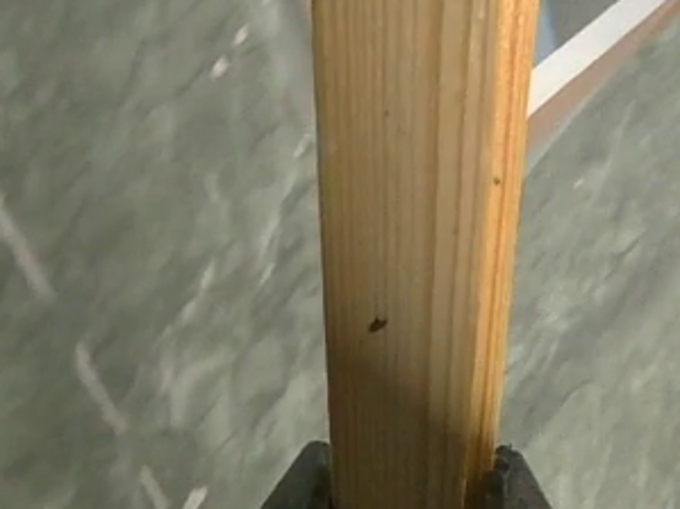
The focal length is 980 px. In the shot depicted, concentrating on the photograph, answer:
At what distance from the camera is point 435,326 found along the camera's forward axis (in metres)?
0.102

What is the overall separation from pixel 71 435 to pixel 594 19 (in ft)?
0.799

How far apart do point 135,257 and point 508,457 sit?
15.3 cm

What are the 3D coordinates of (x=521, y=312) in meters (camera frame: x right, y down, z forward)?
(0.072, 0.023, 0.383)

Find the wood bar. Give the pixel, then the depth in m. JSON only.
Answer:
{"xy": [426, 139], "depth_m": 0.092}

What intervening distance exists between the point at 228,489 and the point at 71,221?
0.315 feet

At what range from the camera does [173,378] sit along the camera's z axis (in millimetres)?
275

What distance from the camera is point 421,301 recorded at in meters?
0.100

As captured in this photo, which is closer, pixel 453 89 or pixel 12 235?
pixel 453 89

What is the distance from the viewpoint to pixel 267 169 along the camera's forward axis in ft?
0.937

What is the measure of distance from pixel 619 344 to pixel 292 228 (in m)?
0.210

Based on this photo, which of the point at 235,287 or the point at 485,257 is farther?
the point at 235,287

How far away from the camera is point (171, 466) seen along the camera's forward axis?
0.916 feet

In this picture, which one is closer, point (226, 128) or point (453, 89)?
point (453, 89)

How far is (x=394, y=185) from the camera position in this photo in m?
0.095

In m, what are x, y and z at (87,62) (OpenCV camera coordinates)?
(-0.058, -0.044, 0.244)

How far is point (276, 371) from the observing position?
0.300 metres

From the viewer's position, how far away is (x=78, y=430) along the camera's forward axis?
0.844 feet
